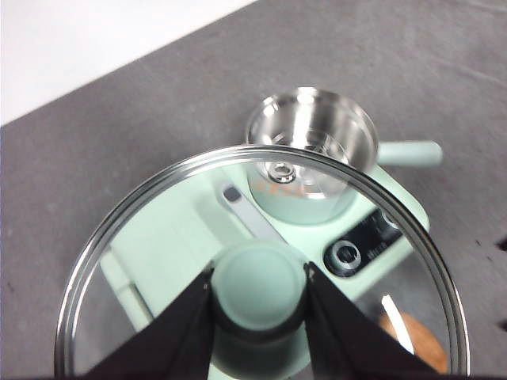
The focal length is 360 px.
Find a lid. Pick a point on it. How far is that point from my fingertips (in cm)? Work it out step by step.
Where the fingertips would meet: pixel (262, 276), depth: about 12.3 cm
Lid: pixel (204, 210), depth: about 44.7 cm
Forward = object depth - fingertip depth = 44.7 - 12.3 = 32.4 cm
Right of the fingertips: about -6.9 cm
Down from the fingertips: about -0.5 cm
Straight-line distance = sqrt(forward^2 + right^2 + down^2) = sqrt(32.4^2 + (-6.9)^2 + (-0.5)^2) = 33.1 cm
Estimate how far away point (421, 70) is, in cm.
67.3
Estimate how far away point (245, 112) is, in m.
0.621
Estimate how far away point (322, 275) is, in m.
0.109
